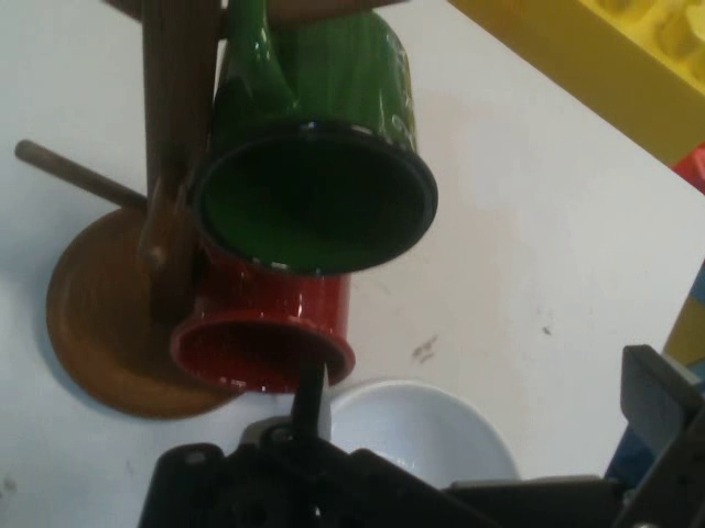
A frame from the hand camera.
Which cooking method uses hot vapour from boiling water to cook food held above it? Steaming
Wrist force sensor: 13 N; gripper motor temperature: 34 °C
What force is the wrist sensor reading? The wrist force sensor reads 13 N.
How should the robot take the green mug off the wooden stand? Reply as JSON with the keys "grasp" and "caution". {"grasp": "Hold the mug firmly by its rim or body and ease its handle off the peg", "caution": "Move slowly so the stand does not tip and the other mug is not knocked"}
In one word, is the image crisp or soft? Soft
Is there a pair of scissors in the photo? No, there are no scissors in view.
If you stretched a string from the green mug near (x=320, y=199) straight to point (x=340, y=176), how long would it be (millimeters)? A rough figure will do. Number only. 14
